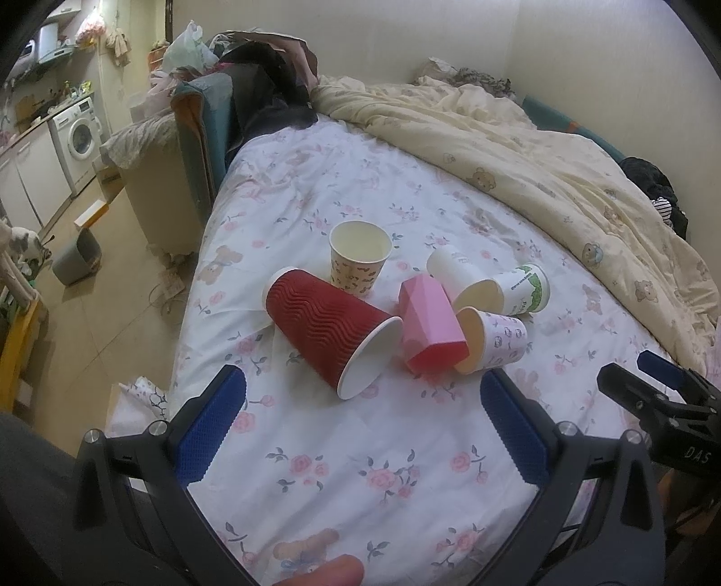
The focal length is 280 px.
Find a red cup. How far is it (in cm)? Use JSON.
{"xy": [344, 336], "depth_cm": 21.2}
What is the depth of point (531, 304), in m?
0.314
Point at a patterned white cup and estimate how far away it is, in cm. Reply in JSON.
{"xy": [496, 341], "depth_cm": 24.8}
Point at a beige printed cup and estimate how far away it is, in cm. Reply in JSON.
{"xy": [361, 247], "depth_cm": 29.8}
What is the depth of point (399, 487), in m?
0.195
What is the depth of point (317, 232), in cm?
39.9
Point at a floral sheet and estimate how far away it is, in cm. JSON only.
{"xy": [401, 477], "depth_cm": 20.2}
